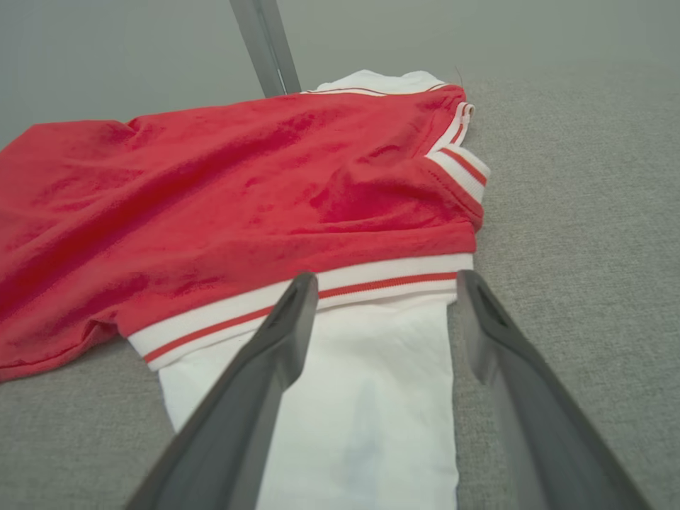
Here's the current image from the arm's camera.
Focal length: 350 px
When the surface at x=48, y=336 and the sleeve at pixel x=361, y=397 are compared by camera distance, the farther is the surface at x=48, y=336.
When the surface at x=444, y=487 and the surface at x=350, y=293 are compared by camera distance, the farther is the surface at x=350, y=293.
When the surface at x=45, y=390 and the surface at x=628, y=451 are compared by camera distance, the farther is the surface at x=45, y=390.
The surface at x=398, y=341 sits 15.1 cm from the camera.
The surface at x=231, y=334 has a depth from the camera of 15.8 cm.
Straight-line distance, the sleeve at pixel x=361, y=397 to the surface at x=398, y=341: 2.8 cm.
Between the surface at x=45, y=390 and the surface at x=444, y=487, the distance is 18.9 cm.
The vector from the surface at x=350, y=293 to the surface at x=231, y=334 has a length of 5.5 cm.
